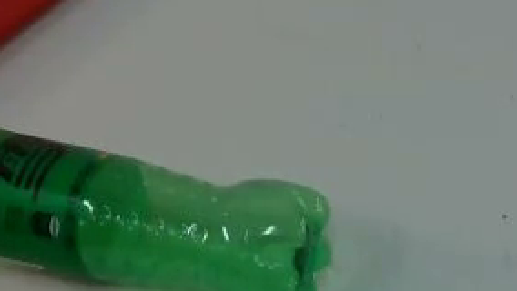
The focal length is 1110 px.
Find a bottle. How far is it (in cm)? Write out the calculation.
Pixel: (70, 210)
Opposite edges: (64, 272), (89, 149)
Span in pixels = sqrt((89 - 64)^2 + (272 - 149)^2) = 126 px
Physical span ≈ 5.5 cm
Depth = focal length * physical span / span in pixels = 1110 * 5.5 / 126 = 48.5 cm
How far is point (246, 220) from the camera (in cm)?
46.5
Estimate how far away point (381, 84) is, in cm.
59.6
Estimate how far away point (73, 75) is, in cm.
61.1
